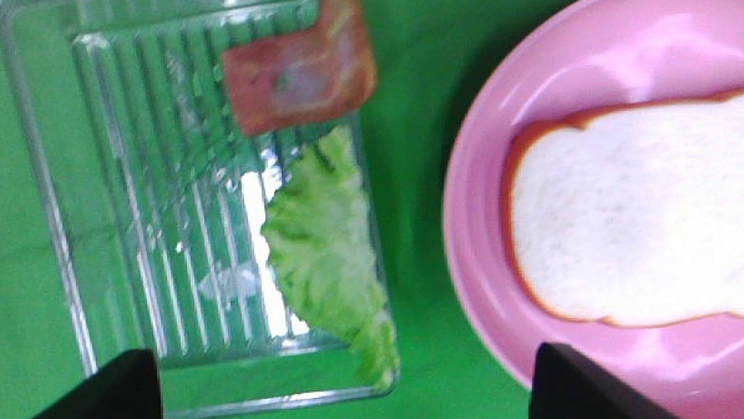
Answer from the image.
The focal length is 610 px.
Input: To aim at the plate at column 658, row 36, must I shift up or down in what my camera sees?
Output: Up
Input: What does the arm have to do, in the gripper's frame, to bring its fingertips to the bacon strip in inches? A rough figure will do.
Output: 1 inch left, 1 inch up and 7 inches forward
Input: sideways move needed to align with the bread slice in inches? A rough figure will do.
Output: 5 inches right
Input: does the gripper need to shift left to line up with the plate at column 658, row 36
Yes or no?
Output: No
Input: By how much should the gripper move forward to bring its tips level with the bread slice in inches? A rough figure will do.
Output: Approx. 6 inches
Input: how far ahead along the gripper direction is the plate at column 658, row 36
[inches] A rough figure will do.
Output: Approx. 7 inches
